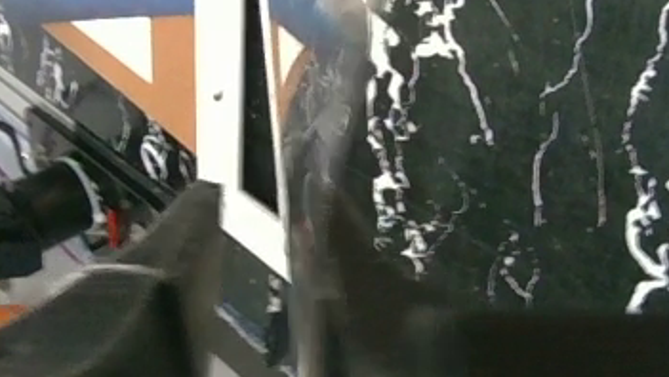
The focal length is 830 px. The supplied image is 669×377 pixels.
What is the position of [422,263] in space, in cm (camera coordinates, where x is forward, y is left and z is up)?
(41.8, -4.3, -3.6)

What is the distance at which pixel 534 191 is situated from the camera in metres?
0.347

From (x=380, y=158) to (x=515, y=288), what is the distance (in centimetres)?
8.7

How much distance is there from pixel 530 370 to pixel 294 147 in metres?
0.422

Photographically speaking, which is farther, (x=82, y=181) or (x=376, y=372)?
(x=82, y=181)

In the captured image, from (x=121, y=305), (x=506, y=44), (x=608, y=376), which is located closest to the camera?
(x=608, y=376)

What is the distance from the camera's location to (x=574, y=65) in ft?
1.010

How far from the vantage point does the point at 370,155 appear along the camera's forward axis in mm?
411

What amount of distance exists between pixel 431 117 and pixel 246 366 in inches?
11.80

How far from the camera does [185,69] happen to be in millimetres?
495

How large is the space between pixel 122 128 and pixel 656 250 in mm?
394

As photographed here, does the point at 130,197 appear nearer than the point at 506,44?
No

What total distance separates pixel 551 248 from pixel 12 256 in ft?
1.337

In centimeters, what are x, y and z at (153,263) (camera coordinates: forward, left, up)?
(10.0, 2.2, -0.9)

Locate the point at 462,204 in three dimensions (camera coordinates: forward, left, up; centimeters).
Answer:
(38.0, -5.7, -0.6)

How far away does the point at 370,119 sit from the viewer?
0.400 m

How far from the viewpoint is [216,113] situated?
45.2cm

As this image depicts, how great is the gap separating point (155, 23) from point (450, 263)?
0.768ft

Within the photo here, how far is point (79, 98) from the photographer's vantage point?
0.627 meters

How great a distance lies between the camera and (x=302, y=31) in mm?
408

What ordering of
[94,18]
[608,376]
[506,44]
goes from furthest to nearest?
[94,18], [506,44], [608,376]

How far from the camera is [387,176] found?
0.409m

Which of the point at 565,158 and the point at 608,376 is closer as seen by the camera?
the point at 608,376
